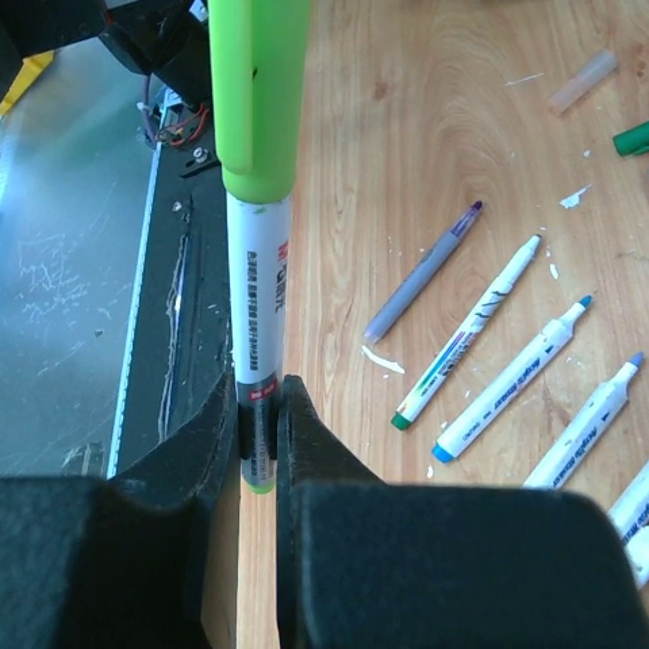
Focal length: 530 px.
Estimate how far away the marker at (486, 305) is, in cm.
28.6
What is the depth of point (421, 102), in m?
0.366
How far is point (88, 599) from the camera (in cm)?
3.3
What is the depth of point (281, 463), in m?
0.086
